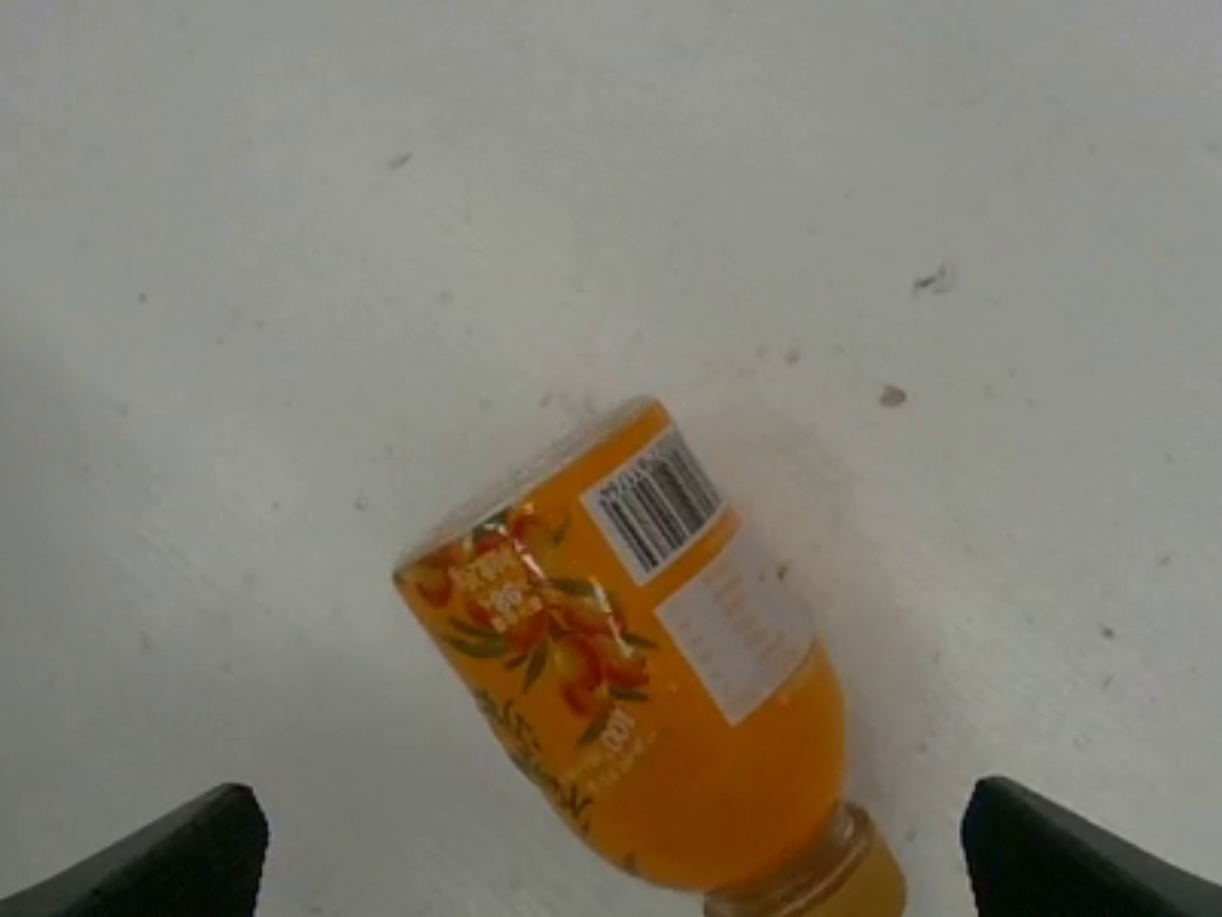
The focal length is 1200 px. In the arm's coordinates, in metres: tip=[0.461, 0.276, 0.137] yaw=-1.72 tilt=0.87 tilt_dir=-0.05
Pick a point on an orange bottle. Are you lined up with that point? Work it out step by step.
Orange bottle: pixel (641, 677)
Spot straight below the gripper: (660, 725)
Error right in the picture: about -0.003 m
Error up in the picture: about 0.009 m
Picture right, in the arm's axes = (cos(yaw), sin(yaw)) = (cos(-1.72), sin(-1.72)) = (-0.149, -0.989)
Picture up, in the arm's axes = (-sin(yaw), cos(yaw)) = (0.989, -0.149)
Move = error right * picture right + error up * picture up = -0.003 * (-0.149, -0.989) + 0.009 * (0.989, -0.149) = (0.009, 0.002) m
New position = tip + move = (0.461, 0.276) + (0.009, 0.002) = (0.470, 0.278) m
Distance to move = sqrt(0.009^2 + 0.002^2) = 0.009 m
Lined up (within 0.02 m)? 0.009 < 0.02, so yes
